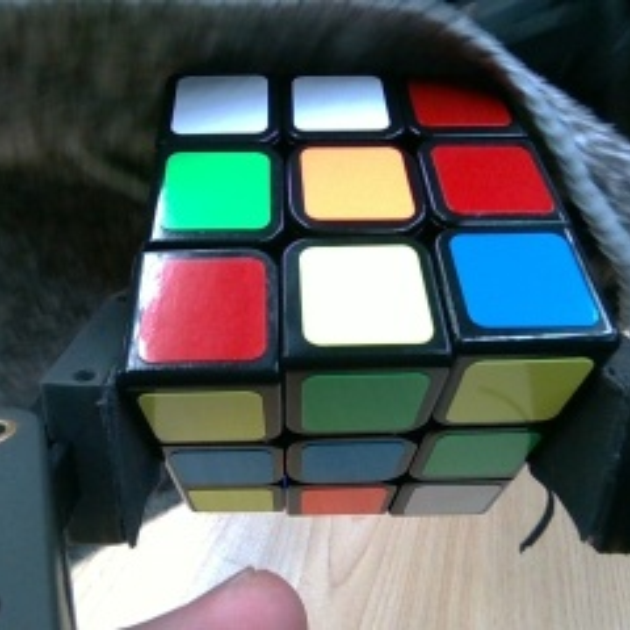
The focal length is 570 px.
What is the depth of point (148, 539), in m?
0.217
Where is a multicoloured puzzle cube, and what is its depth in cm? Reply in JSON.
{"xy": [374, 329], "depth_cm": 7.3}
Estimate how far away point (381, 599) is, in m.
0.196
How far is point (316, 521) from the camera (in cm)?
22.5
